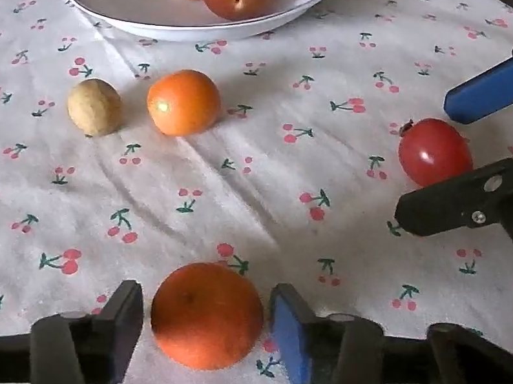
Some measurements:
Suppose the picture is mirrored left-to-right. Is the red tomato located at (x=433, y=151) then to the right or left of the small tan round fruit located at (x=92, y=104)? left
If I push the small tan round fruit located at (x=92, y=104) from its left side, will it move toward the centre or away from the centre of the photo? toward the centre
